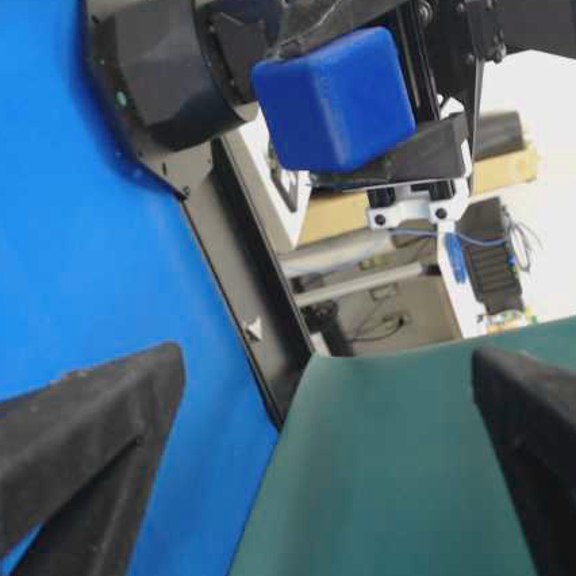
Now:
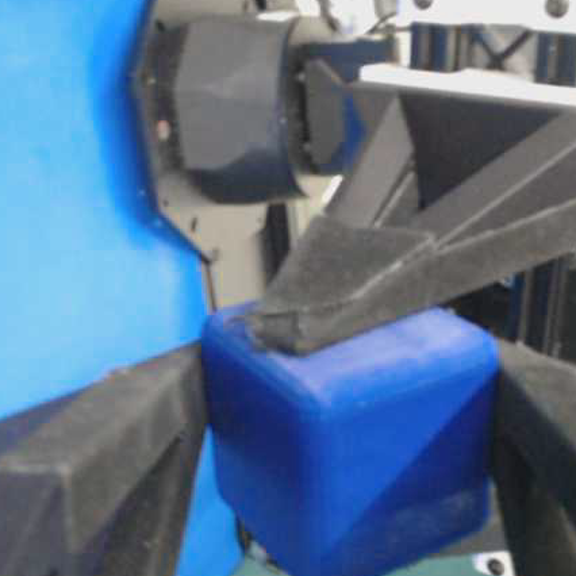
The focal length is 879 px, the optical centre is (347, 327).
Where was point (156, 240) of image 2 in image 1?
[138, 189]
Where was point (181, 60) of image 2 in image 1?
[118, 41]
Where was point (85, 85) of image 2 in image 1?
[57, 76]
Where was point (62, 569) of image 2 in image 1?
on the gripper
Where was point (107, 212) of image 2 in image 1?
[100, 170]
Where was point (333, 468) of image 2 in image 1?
[331, 84]
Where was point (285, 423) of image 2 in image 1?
[305, 73]
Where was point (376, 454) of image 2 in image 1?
[348, 77]
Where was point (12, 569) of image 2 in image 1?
on the gripper
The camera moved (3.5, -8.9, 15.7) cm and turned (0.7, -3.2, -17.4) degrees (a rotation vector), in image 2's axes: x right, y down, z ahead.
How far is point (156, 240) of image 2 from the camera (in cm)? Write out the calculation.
Same point in image 1: (138, 189)
Lens distortion: small
With the camera's turn undone = (138, 189) rotated by (-0.7, 3.2, 17.4) degrees = (237, 153)
Shift in y = 153 - 240 = -87 px
Pixels from centre = 153 - 327 = -174 px
Depth = (focal length × move down - pixels from centre × move ahead) / shift = (879 × (-8.9) - (-174) × 15.7) / (-87) = (-7823.1 - (-2731.8)) / (-87) = -5091.3 / (-87) = 58.5 cm
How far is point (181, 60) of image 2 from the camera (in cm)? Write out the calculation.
Same point in image 1: (118, 41)
Lens distortion: small
With the camera's turn undone = (118, 41) rotated by (-0.7, 3.2, 17.4) degrees = (262, 8)
Shift in x = 262 - 181 = 81 px
Pixels from centre = 262 - 347 = -85 px
Depth = (focal length × move right - pixels from centre × move ahead) / shift = (879 × 3.5 - (-85) × 15.7) / 81 = (3076.5 - (-1334.5)) / 81 = 4411 / 81 = 54.5 cm
